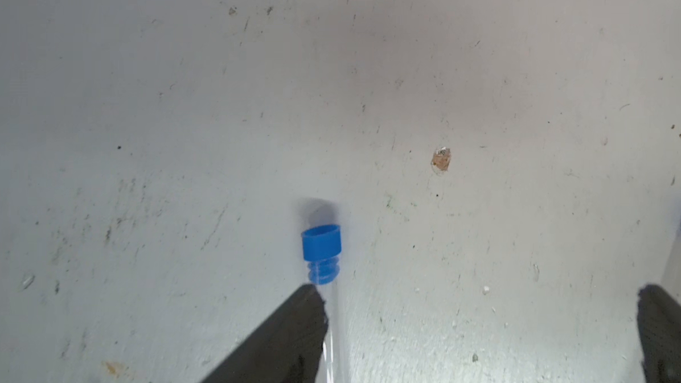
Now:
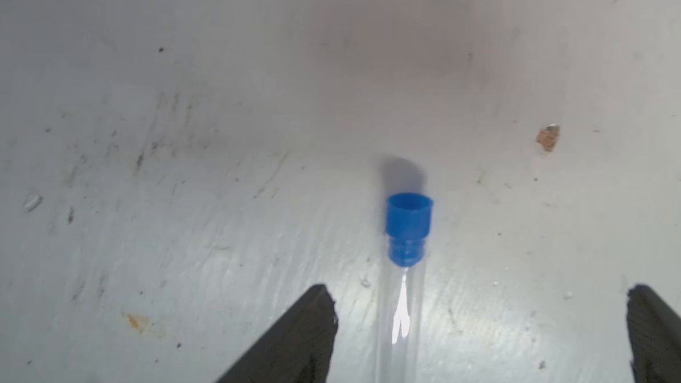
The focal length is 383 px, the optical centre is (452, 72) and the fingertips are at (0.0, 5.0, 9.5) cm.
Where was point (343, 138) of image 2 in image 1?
[266, 189]
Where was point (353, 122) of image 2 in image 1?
[273, 175]
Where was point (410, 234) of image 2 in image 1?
[320, 255]
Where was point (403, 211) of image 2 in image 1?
[312, 237]
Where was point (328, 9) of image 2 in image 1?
[243, 93]
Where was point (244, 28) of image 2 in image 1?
[180, 119]
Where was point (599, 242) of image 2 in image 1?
[505, 239]
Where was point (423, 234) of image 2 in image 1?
[334, 253]
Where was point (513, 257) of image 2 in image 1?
[430, 264]
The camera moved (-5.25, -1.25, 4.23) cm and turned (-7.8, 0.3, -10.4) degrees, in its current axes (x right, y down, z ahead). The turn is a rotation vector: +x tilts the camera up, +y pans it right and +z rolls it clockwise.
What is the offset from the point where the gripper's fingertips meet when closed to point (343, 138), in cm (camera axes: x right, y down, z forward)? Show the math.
Same point in image 1: (266, 189)
Lens distortion: small
Without the rotation = (266, 189) rotated by (7.8, -0.3, 10.4) degrees = (255, 100)
Disparity in x = 255 − 343 = -88 px
Pixels from centre = 255 − 452 = -197 px
Depth = (focal length × move right − pixels from centre × move ahead) / disparity = (383 × (-5.25) − (-197) × 4.23) / (-88) = (-2010.75 − (-833.31)) / (-88) = -1177.44 / (-88) = 13.4 cm
Right of the camera = (x − centre x) × depth / focal length = (343 − 452) × 13.4 / 383 = -3.8 cm
Down from the camera = (y − centre y) × depth / focal length = (138 − 72) × 13.4 / 383 = 2.3 cm
Offset = (right, down, depth) − fingertips = (-3.8, 2.3, 13.4) − (0.0, 5.0, 9.5) = (-3.8, -2.7, 3.9) cm
If I closed now, would that point be between the fingertips? no
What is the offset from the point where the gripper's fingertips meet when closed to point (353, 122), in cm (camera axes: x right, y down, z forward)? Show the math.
Same point in image 1: (273, 175)
Lens distortion: small
Without the rotation = (273, 175) rotated by (7.8, -0.3, 10.4) degrees = (264, 88)
Disparity in x = 264 − 353 = -89 px
Pixels from centre = 264 − 452 = -188 px
Depth = (focal length × move right − pixels from centre × move ahead) / disparity = (383 × (-5.25) − (-188) × 4.23) / (-89) = (-2010.75 − (-795.24)) / (-89) = -1215.51 / (-89) = 13.7 cm
Right of the camera = (x − centre x) × depth / focal length = (353 − 452) × 13.7 / 383 = -3.5 cm
Down from the camera = (y − centre y) × depth / focal length = (122 − 72) × 13.7 / 383 = 1.8 cm
Offset = (right, down, depth) − fingertips = (-3.5, 1.8, 13.7) − (0.0, 5.0, 9.5) = (-3.5, -3.2, 4.2) cm
If I closed now, would that point be between the fingertips? no
